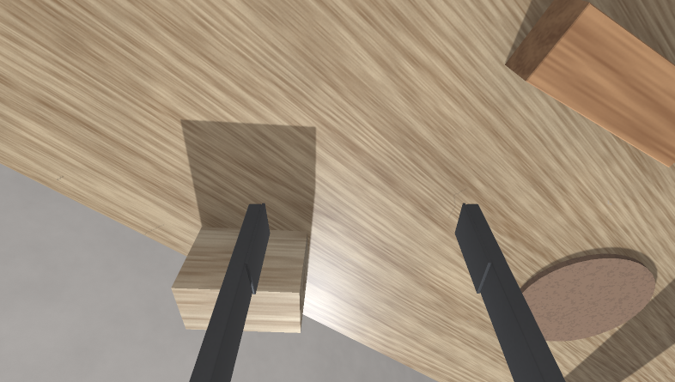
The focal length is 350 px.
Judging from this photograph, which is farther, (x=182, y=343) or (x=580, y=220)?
(x=182, y=343)

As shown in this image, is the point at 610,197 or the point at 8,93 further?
the point at 610,197

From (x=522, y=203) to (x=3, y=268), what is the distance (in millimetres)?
520

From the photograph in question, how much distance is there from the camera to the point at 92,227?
1.597ft

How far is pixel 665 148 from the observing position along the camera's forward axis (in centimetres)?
15.2

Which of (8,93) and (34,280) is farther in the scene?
(34,280)

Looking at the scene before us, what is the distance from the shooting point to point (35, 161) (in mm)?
191

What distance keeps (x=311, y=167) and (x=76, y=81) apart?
0.378 feet

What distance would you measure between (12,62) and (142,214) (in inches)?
3.64

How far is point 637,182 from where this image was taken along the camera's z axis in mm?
190

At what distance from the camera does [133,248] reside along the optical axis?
1.664 feet

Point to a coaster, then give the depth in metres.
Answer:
[587,295], 0.242 metres

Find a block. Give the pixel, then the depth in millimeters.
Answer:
[614, 80], 134 millimeters

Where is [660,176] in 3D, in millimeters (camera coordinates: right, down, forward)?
(179, -8, 187)

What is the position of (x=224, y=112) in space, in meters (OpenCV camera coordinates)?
(-0.055, -0.038, 0.171)

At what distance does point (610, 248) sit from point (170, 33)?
27.8 cm

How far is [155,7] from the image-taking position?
14.5 centimetres

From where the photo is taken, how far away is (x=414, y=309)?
0.856 feet

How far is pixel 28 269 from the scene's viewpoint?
40.9cm
